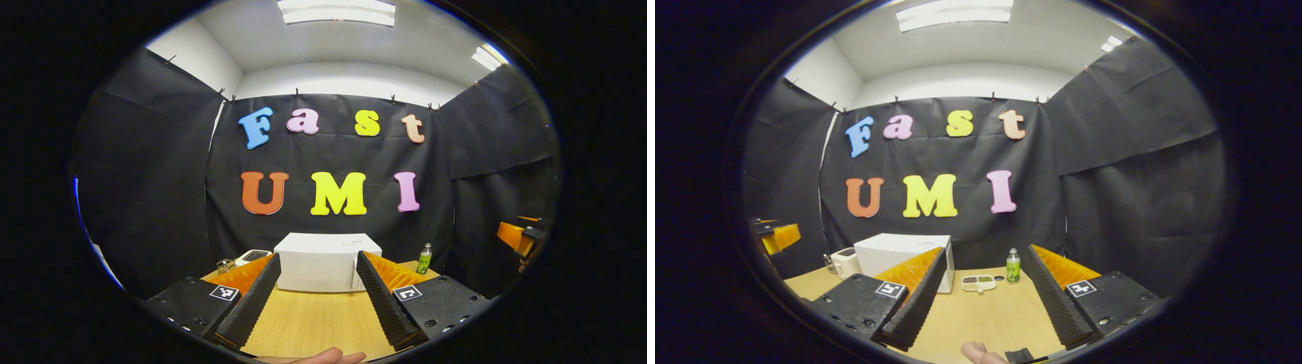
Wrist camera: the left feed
Q1. How far is the surface at (354, 81) away from the square black-and-white marker at (408, 292)?
A1. approximately 64.0 inches

Q2. In terms of distance from the camera, by what margin does the surface at (397, 273) exceed the square black-and-white marker at (408, 292)?
A2. approximately 1.3 inches

Q3. Which of the surface at (286, 121) and the surface at (354, 81) is at the greater distance from the camera?
A3. the surface at (354, 81)

Q4. Would the surface at (275, 186) be more than 83 inches from the camera in this shot?
A4. no

Q5. How long would a straight line from the surface at (280, 188) to the surface at (228, 281) be?
A5. approximately 34.3 inches

Q6. Please report the distance between the lens and the surface at (321, 126).
A6. approximately 39.0 inches

Q7. Which is closer: the surface at (228, 281), the surface at (280, 188)?
A7. the surface at (228, 281)

